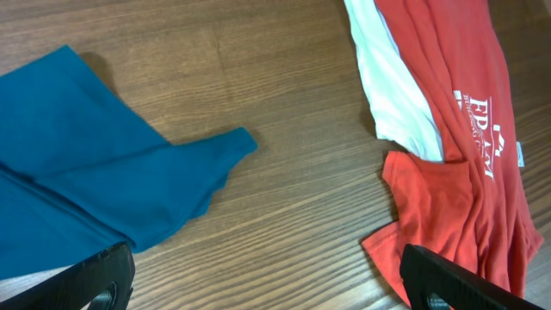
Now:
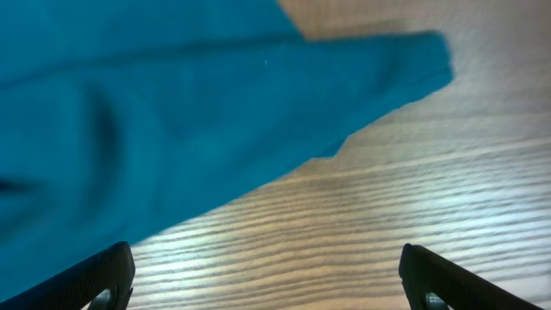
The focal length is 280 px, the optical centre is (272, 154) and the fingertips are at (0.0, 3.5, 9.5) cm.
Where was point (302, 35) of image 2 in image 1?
[170, 143]
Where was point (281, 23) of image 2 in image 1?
[158, 140]
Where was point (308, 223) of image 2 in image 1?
[198, 276]
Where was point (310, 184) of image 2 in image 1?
[194, 246]
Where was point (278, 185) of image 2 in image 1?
[171, 251]
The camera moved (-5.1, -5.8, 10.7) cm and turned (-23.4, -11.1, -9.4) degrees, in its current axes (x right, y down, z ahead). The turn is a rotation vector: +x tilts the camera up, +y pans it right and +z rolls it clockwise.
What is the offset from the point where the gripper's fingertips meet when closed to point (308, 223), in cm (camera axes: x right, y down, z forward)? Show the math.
Match in image 1: (198, 276)
Lens distortion: small
With the camera's turn undone = (198, 276) rotated by (23.4, 11.1, 9.4) degrees = (250, 145)
Shift in y = 145 - 223 = -78 px
Pixels from centre = 145 - 154 = -9 px
Depth = (focal length * move down - pixels from centre * move ahead) / shift = (280 * (-5.8) - (-9) * 10.7) / (-78) = (-1624 - (-96.3)) / (-78) = -1527.7 / (-78) = 19.6 cm
Right of the camera = (x - centre x) * depth / focal length = (308 - 272) * 19.6 / 280 = 2.5 cm
Down from the camera = (y - centre y) * depth / focal length = (223 - 154) * 19.6 / 280 = 4.8 cm
Offset = (right, down, depth) - fingertips = (2.5, 4.8, 19.6) - (0.0, 3.5, 9.5) = (2.5, 1.3, 10.1) cm
Would closing now pinch that exact spot? no
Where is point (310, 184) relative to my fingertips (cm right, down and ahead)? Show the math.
Match in image 1: (194, 246)
Lens distortion: small
With the camera's turn undone = (194, 246) rotated by (23.4, 11.1, 9.4) degrees = (249, 119)
Shift in y = 119 - 184 = -65 px
Pixels from centre = 119 - 154 = -35 px
Depth = (focal length * move down - pixels from centre * move ahead) / shift = (280 * (-5.8) - (-35) * 10.7) / (-65) = (-1624 - (-374.5)) / (-65) = -1249.5 / (-65) = 19.2 cm
Right of the camera = (x - centre x) * depth / focal length = (310 - 272) * 19.2 / 280 = 2.6 cm
Down from the camera = (y - centre y) * depth / focal length = (184 - 154) * 19.2 / 280 = 2.1 cm
Offset = (right, down, depth) - fingertips = (2.6, 2.1, 19.2) - (0.0, 3.5, 9.5) = (2.6, -1.4, 9.7) cm
Would closing now pinch that exact spot? no
